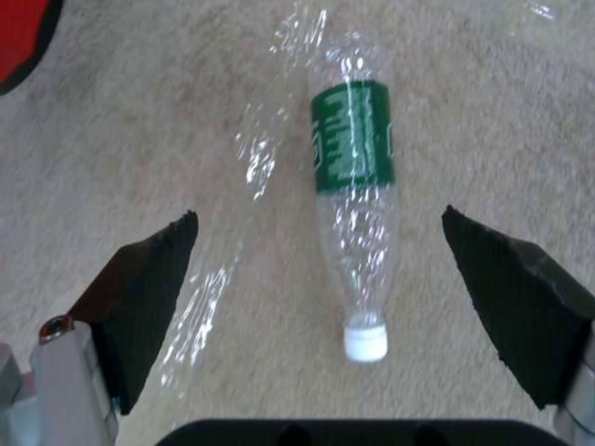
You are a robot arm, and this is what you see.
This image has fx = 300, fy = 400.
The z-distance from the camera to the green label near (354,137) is 21.2cm.
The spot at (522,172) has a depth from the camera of 24.3cm.
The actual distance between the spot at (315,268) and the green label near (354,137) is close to 8.6cm.
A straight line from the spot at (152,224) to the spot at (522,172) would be 31.2cm long.
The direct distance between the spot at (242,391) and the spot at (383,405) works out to 11.2cm.
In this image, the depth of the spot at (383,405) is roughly 23.3cm.
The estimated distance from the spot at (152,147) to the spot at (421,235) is 23.9cm.
